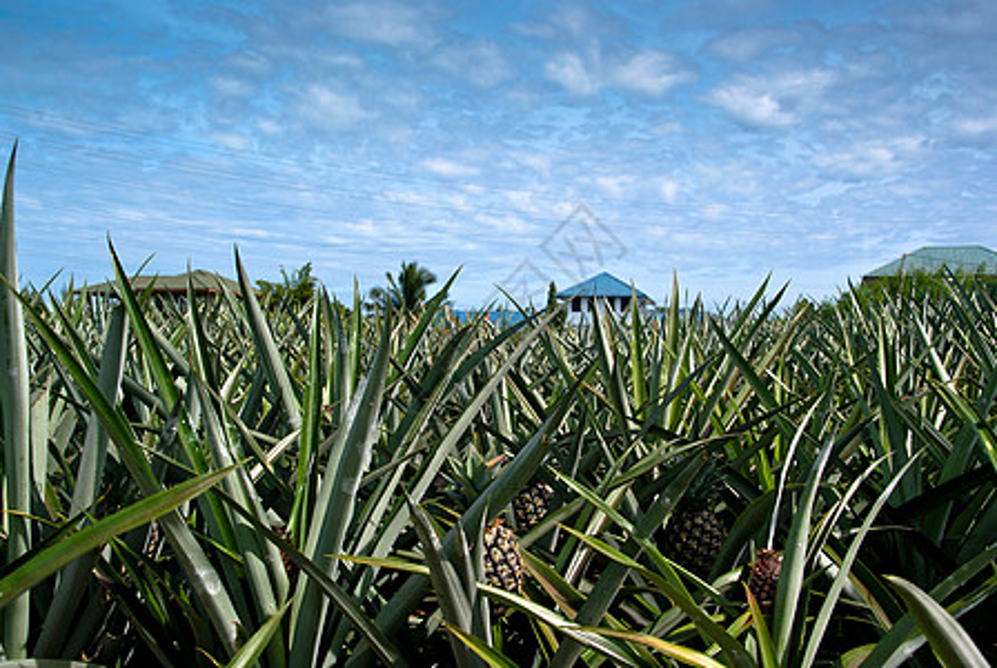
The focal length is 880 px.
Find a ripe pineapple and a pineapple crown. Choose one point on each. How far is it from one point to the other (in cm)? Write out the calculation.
Ripe pineapple: at (495, 533), depth ≈ 157.6 cm
Pineapple crown: at (472, 475), depth ≈ 199.9 cm
Difference in the image plane ≈ 6.3 cm
Depth difference = 199.9 - 157.6 = 42.3 cm
Total distance = √(difference in the image plane² + depth difference²) = √(6.3² + 42.3²) = 42.8 cm
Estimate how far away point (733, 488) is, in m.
1.991
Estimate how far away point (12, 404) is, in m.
1.441
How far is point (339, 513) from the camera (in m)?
1.479
